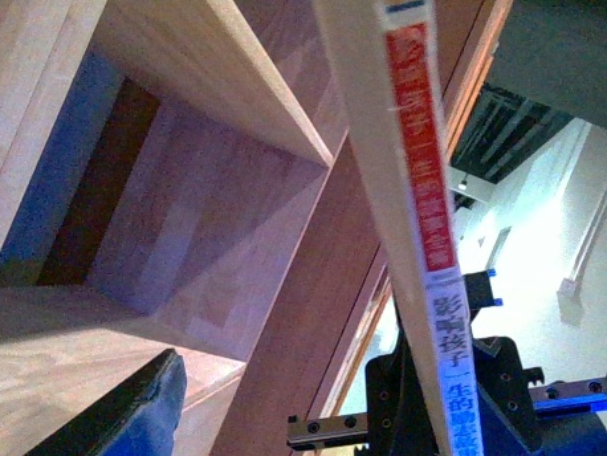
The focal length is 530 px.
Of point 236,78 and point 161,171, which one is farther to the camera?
point 161,171

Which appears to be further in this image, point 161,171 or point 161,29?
point 161,171

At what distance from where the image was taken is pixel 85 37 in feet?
0.79

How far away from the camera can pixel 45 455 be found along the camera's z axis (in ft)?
0.24

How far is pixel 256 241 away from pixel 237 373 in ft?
0.64

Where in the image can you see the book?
(434, 268)

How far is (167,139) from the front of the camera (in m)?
0.85

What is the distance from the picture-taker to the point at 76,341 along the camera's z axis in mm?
614

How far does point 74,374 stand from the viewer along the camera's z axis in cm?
53.0

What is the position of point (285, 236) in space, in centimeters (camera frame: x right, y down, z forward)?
(-2.5, 1.3, 79.0)

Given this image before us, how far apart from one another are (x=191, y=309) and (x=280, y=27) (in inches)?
17.49

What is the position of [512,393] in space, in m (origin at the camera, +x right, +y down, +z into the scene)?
(0.082, 0.065, 0.199)

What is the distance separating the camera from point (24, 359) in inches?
20.39

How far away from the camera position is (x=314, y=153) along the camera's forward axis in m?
0.71

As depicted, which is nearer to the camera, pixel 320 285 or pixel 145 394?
pixel 145 394

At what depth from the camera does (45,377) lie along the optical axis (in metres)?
0.50

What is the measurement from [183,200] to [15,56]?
2.040ft

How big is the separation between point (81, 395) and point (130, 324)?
261 millimetres
